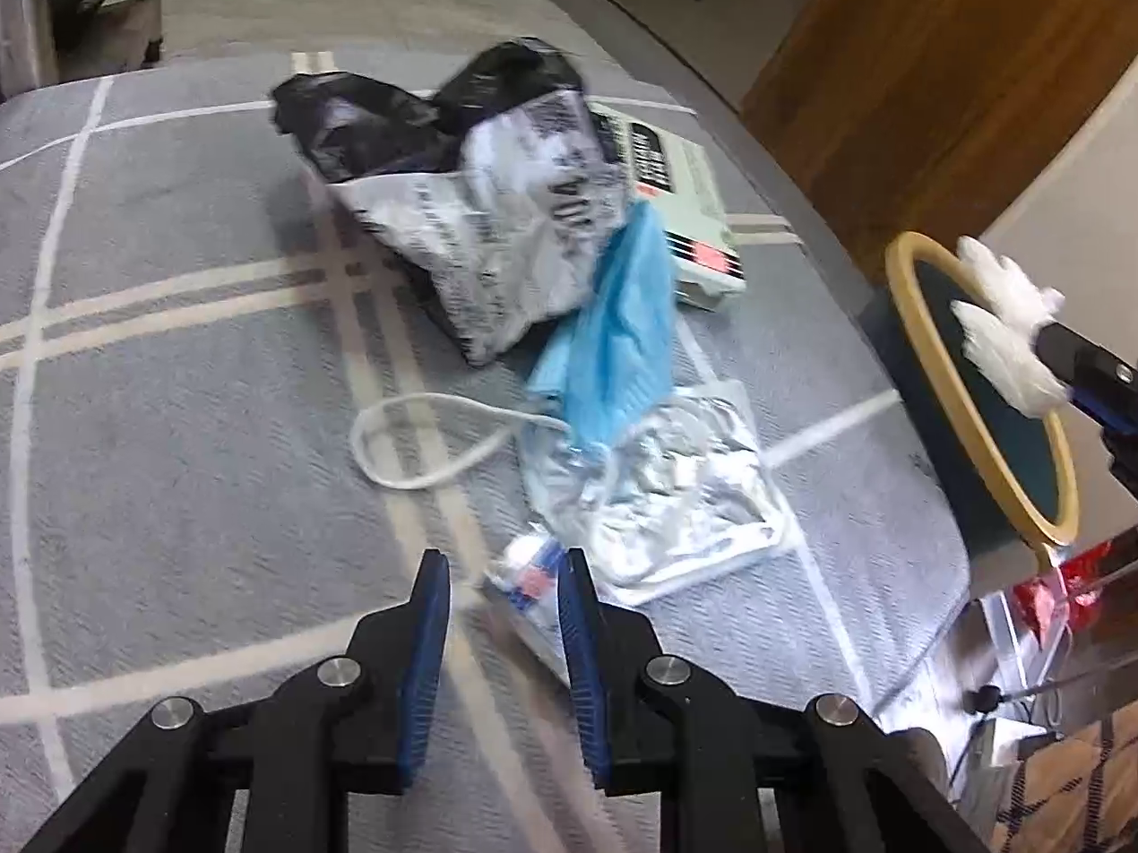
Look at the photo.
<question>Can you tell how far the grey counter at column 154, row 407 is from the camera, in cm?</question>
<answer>I'd estimate 14.0 cm.</answer>
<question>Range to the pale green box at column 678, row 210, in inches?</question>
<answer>Depth: 8.9 in.</answer>
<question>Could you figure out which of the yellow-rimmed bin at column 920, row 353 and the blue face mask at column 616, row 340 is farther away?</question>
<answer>The yellow-rimmed bin, I'd say.</answer>
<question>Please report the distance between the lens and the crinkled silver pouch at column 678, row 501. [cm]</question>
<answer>16.3 cm or so.</answer>
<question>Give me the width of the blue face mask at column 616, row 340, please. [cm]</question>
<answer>That'd be about 3.1 cm.</answer>
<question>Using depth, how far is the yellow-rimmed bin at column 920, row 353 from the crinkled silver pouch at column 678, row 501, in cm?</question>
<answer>Straight line: 20.7 cm.</answer>
